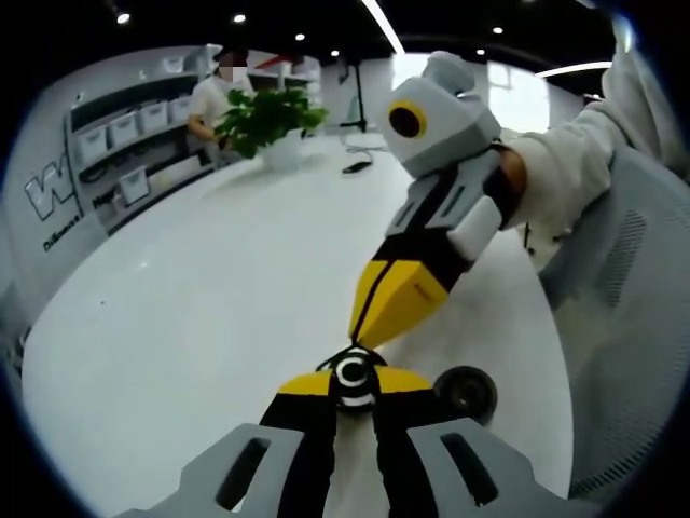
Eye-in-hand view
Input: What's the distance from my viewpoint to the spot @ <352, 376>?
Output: 0.121 m
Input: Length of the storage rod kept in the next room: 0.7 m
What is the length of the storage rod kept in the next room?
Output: The storage rod kept in the next room is 0.7 m long.
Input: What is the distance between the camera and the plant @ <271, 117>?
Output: 0.534 m
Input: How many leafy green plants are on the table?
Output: There is one leafy green plant on the table.
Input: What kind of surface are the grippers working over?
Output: They are working over a smooth white tabletop.
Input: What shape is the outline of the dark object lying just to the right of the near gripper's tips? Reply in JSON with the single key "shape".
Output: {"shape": "round"}
